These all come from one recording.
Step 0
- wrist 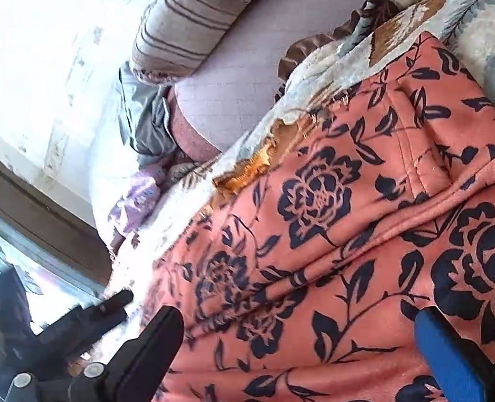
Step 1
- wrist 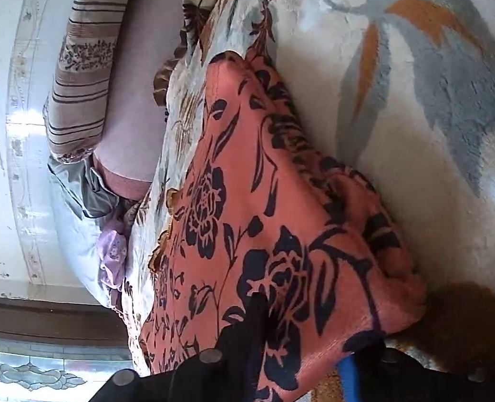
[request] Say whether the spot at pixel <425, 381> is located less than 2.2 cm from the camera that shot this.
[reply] No
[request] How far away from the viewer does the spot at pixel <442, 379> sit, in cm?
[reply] 5.4 cm
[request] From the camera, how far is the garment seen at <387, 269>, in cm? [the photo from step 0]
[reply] 13.4 cm
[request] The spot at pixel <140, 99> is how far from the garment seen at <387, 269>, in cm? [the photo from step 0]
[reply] 75.4 cm
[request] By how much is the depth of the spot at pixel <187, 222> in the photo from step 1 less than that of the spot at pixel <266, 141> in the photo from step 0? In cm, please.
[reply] 10.3 cm
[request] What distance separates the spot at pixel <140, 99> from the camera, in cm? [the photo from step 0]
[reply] 72.0 cm
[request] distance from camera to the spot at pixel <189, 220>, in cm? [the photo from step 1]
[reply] 24.9 cm
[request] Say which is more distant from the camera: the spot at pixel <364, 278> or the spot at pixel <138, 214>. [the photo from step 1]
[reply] The spot at pixel <138, 214>
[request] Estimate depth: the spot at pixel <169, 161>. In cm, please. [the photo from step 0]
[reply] 73.8 cm
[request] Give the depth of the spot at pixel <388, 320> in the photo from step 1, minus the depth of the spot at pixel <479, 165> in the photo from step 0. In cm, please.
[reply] -4.5 cm
